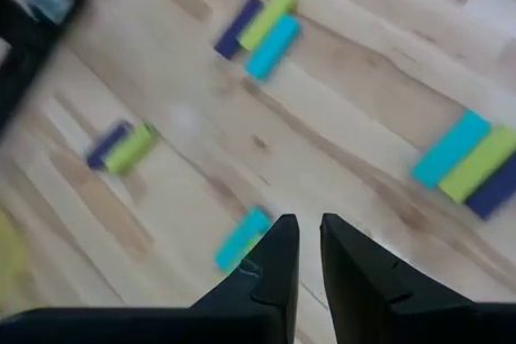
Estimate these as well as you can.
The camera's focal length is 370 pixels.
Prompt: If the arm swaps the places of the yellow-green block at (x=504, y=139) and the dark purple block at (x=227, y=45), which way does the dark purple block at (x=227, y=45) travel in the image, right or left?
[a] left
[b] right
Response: b

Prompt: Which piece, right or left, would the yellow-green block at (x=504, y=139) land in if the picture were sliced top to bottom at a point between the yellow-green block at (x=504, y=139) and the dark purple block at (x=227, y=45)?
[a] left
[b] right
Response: b

